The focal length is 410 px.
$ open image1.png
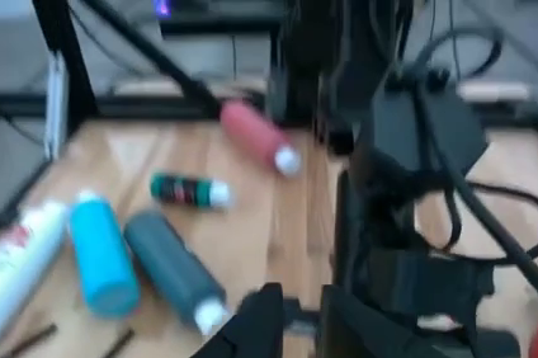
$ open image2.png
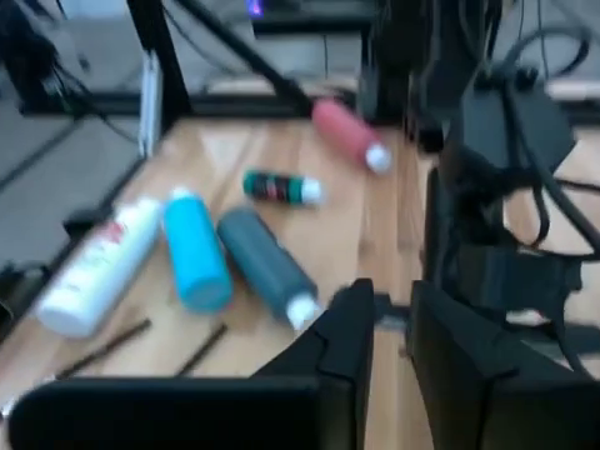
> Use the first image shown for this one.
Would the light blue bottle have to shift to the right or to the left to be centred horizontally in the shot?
right
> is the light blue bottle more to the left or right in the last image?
left
